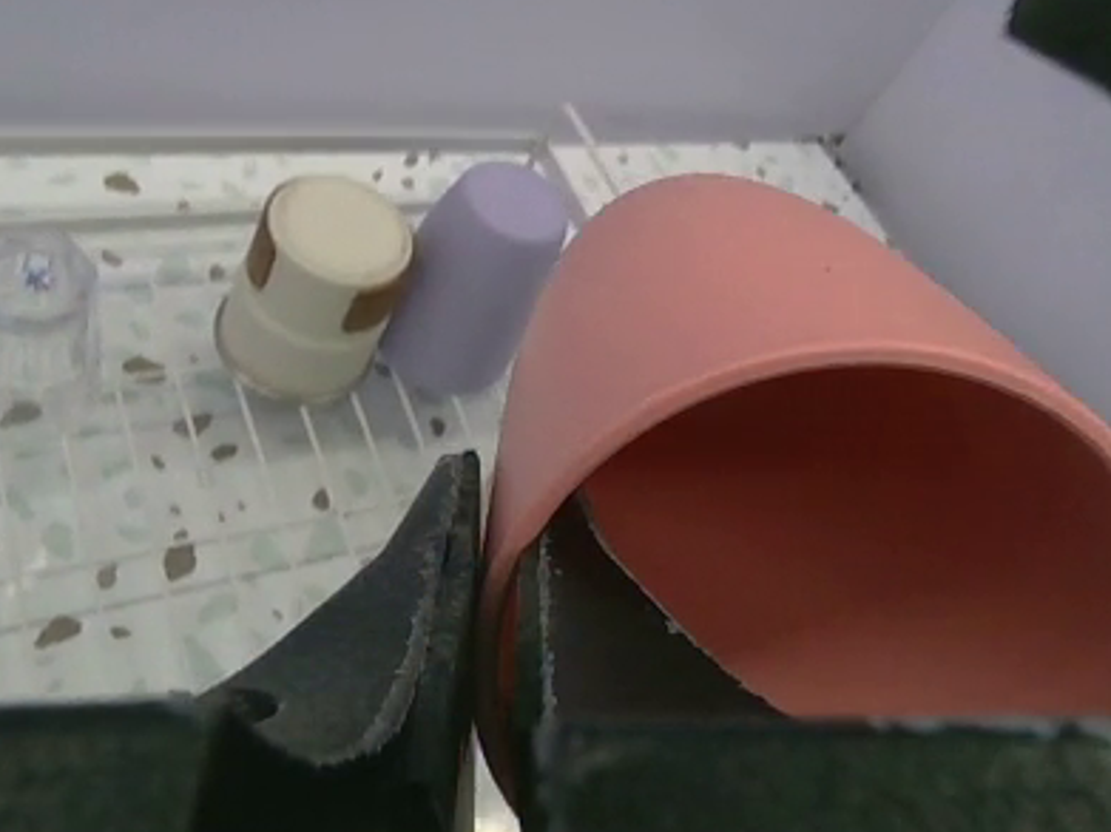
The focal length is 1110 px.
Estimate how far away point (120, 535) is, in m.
0.489
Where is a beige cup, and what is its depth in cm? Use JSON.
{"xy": [305, 313], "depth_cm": 47.4}
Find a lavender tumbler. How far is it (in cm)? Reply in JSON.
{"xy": [492, 234], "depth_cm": 49.5}
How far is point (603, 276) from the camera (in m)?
0.154
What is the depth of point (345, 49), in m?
0.682
